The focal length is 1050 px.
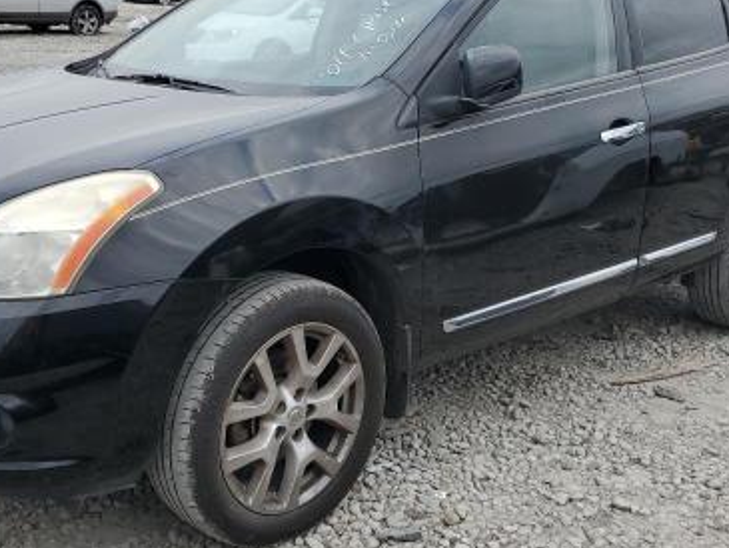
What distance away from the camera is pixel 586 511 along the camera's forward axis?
340 centimetres

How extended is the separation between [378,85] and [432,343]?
0.83m

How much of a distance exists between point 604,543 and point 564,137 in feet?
4.42

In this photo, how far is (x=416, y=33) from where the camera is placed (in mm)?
3367

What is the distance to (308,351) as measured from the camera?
2992mm

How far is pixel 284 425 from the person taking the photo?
294 centimetres

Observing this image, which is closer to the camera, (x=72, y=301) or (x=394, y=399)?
(x=72, y=301)

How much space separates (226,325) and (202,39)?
1.58m

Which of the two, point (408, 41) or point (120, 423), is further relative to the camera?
point (408, 41)

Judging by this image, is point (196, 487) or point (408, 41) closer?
point (196, 487)

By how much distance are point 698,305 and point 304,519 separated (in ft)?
8.60

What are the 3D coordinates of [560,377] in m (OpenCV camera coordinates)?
(0.81, 0.43, 4.46)

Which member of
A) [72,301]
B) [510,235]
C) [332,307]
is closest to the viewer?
[72,301]

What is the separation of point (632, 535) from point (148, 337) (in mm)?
1630

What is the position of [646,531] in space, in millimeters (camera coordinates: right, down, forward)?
(854, 780, 3295)

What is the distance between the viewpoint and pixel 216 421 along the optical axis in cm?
274

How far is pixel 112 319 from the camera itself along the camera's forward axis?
2.53m

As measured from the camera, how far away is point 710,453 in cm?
385

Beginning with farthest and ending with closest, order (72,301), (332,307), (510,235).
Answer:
(510,235), (332,307), (72,301)

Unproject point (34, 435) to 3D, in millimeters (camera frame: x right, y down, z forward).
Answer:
(-797, 389, 2510)

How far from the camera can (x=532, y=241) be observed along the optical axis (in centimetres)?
359

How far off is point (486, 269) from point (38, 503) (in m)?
1.59

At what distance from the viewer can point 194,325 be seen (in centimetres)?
268
